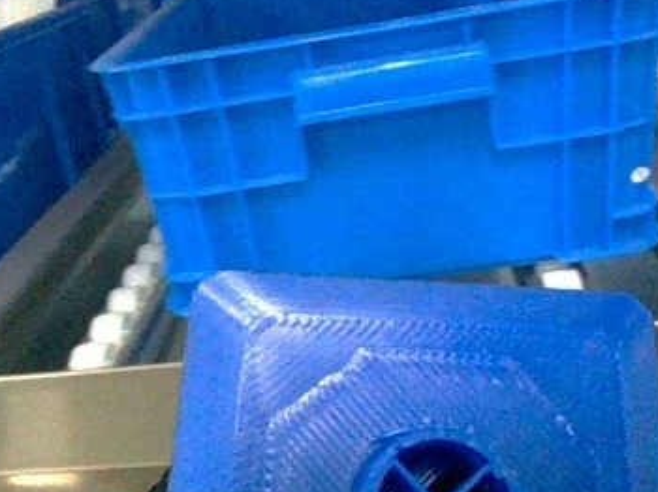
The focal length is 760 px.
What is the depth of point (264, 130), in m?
0.410
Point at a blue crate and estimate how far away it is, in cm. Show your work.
Pixel: (328, 123)
Edge pixels: (135, 145), (655, 78)
Size in the image = √((655 - 135)² + (145 - 78)²) = 524 px
Actual size ≈ 28.5 cm
Distance from the camera = focal length · actual size / size in the image = 760 · 28.5 / 524 = 41.3 cm
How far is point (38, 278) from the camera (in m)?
0.546
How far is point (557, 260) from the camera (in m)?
0.462
